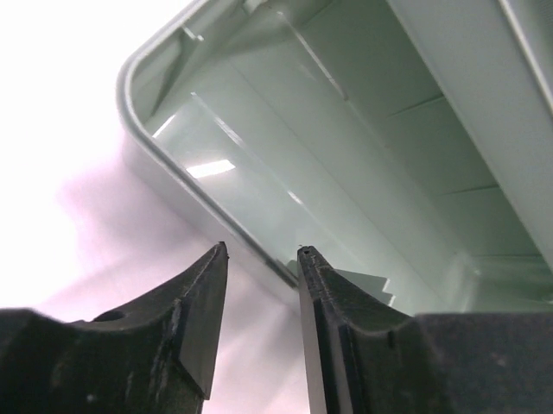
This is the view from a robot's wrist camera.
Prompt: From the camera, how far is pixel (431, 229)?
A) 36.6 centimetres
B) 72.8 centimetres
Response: A)

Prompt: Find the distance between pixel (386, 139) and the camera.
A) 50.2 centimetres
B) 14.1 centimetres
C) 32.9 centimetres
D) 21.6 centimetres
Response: C)

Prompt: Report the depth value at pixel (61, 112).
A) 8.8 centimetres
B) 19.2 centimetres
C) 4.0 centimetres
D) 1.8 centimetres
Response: B)

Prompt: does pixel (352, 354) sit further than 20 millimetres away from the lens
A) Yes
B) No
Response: A)

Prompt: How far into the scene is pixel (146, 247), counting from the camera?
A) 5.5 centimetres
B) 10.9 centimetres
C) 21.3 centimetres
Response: C)

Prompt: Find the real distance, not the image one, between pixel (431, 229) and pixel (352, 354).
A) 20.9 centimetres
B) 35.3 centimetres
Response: B)

